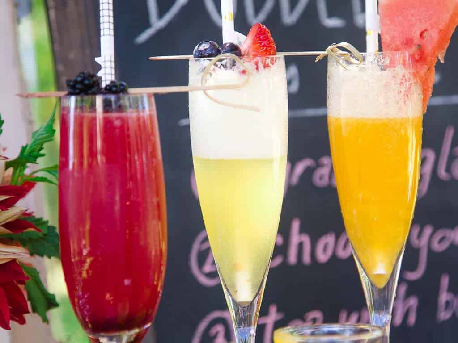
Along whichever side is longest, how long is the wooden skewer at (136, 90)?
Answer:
109 mm
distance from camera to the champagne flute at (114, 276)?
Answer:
724 mm
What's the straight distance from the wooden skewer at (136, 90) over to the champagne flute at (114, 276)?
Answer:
93 mm
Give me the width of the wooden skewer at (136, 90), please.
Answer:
3 mm
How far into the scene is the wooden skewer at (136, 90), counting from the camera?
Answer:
723 mm
